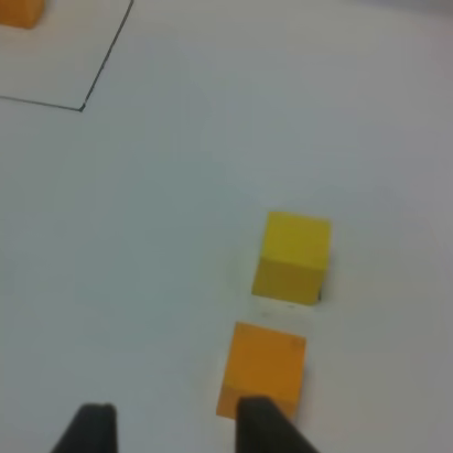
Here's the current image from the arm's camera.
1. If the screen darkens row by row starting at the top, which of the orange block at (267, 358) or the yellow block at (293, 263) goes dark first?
The yellow block.
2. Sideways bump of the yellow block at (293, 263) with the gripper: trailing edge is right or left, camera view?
Left.
